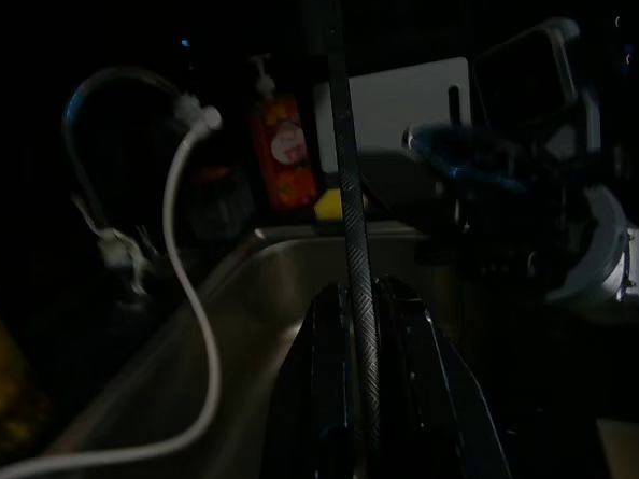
Question: What's the 3D distance the point at (269, 422) to the rod located at (352, 255) in centimeters? Roughly is fine.
Answer: around 4 cm

Question: How far is the point at (541, 30) from where the picture was taken in centimeters? Roughly is fine.
Answer: around 21 cm

Question: Need depth of the rod located at (352, 255) from the camera. Give it in centimeters. Roughly is fine.
Answer: around 10 cm

Question: which of the point at (100, 217) and the point at (269, 422) does the camera see from farther away
Answer: the point at (100, 217)

